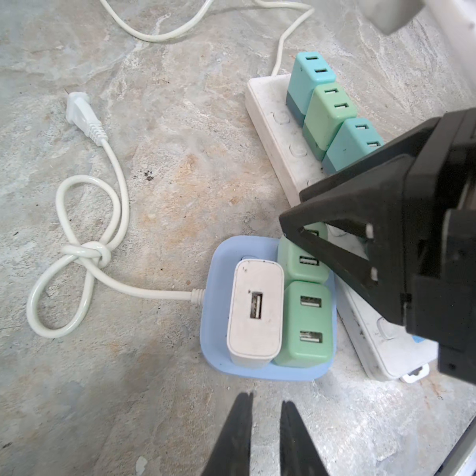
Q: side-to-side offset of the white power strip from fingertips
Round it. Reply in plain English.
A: The lateral move that lines the hand up with the white power strip is 9 centimetres to the right.
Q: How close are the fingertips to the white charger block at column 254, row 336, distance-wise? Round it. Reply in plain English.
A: The white charger block at column 254, row 336 sits 5 centimetres from the gripper's fingertips.
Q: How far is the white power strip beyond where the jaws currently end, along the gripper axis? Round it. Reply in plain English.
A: Projected onto the approach axis, the distance from the fingertips to the white power strip comes to 7 centimetres.
